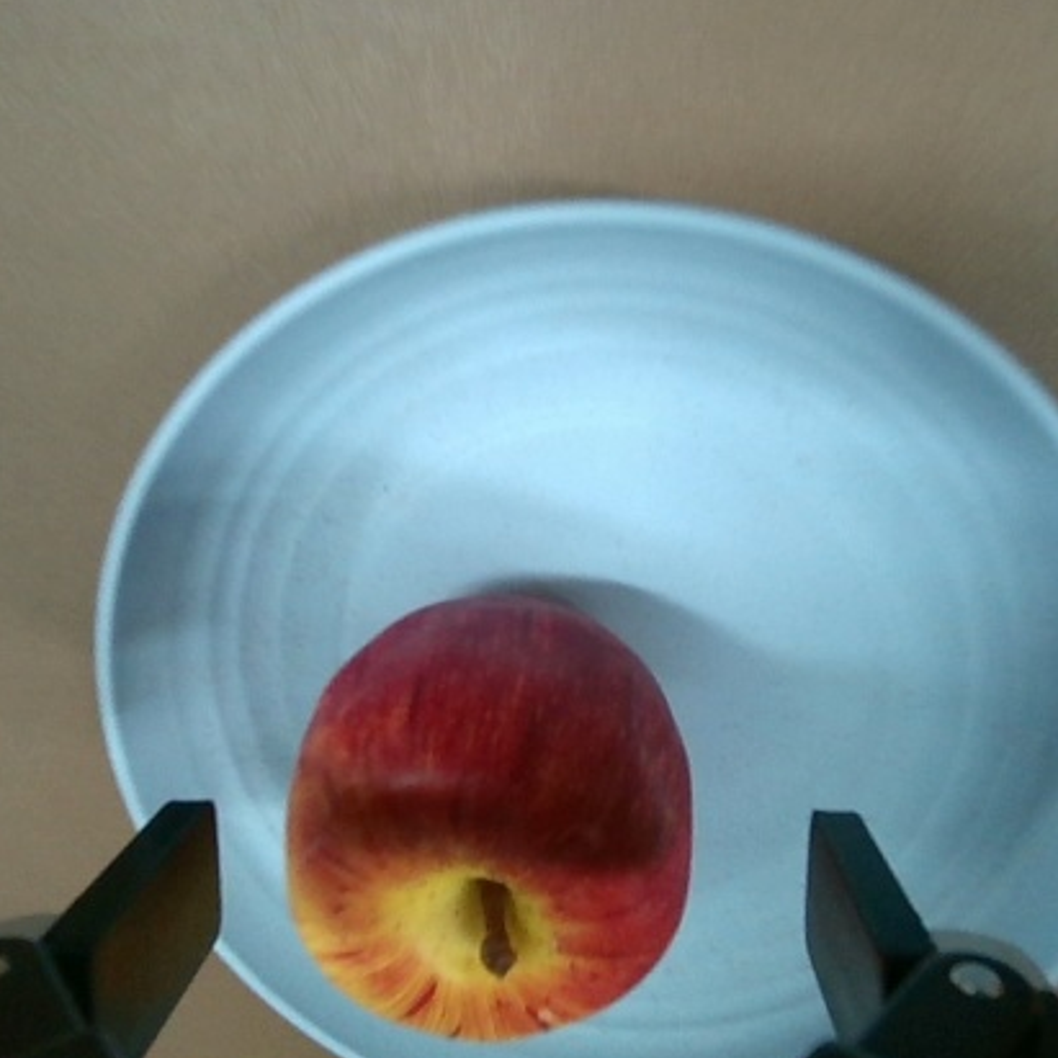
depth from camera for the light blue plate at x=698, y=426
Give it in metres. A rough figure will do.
about 0.18 metres
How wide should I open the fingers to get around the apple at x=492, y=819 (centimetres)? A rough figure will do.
about 6 centimetres
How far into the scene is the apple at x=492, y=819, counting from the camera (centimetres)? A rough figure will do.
about 15 centimetres
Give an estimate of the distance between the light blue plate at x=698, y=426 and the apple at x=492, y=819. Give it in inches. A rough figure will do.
about 3 inches
